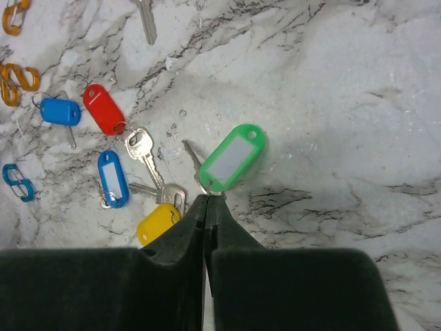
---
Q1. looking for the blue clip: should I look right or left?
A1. left

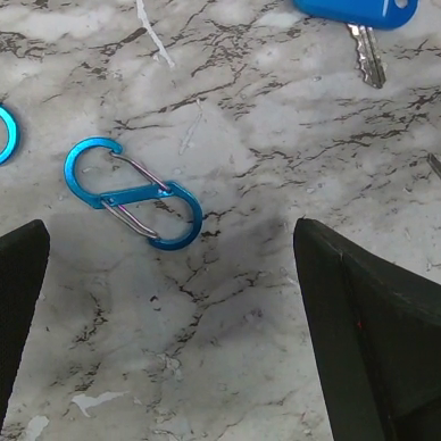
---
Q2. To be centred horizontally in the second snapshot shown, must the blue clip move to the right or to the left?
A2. right

